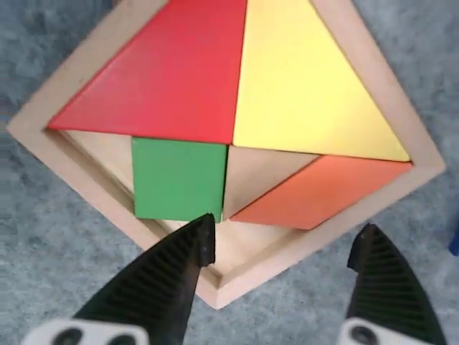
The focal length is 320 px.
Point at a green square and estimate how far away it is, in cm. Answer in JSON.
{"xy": [178, 180], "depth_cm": 13.8}
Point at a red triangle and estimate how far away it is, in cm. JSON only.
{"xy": [178, 72], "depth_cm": 12.0}
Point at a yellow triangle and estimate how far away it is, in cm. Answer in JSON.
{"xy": [301, 93], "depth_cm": 12.3}
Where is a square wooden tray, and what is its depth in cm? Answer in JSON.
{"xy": [28, 127], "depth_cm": 12.8}
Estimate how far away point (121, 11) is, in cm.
11.2
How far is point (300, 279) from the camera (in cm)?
16.9
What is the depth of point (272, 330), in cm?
18.3
